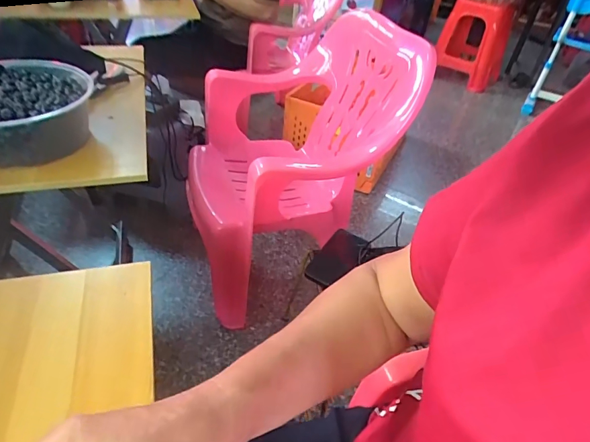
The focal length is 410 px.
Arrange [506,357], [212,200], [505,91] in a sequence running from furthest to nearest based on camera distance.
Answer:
[505,91] > [212,200] > [506,357]

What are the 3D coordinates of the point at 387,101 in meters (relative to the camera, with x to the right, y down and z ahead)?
(0.199, -0.257, 0.876)

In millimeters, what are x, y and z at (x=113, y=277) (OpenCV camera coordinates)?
(-215, 67, 481)

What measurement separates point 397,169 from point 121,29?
1228 millimetres

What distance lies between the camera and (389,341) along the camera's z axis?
0.367 metres

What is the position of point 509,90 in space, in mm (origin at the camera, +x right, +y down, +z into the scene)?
(1217, -740, 2312)

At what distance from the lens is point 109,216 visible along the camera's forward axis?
1.302 metres

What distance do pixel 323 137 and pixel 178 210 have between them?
0.567 m

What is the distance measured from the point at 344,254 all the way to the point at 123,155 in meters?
0.439

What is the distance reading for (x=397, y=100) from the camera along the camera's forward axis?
0.844 m

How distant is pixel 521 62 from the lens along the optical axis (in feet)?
8.081

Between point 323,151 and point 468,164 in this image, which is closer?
point 323,151

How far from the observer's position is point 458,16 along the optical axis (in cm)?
214.3

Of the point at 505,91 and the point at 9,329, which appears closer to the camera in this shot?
the point at 9,329

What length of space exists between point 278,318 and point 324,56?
2.278 feet

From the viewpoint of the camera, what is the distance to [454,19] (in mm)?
2114

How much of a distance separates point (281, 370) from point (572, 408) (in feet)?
0.541

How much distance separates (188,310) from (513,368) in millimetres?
986

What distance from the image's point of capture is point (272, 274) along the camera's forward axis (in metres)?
1.209

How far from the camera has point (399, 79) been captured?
0.869 metres

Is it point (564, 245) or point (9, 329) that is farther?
point (9, 329)

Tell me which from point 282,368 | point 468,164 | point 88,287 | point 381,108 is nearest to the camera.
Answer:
point 282,368

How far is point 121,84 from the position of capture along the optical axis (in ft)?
2.913
